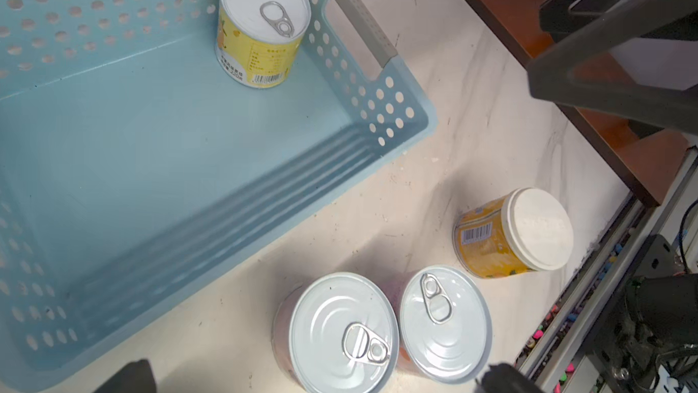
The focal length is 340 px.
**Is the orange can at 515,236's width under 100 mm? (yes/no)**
Yes

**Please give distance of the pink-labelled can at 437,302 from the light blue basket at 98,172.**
Straight line: 269 mm.

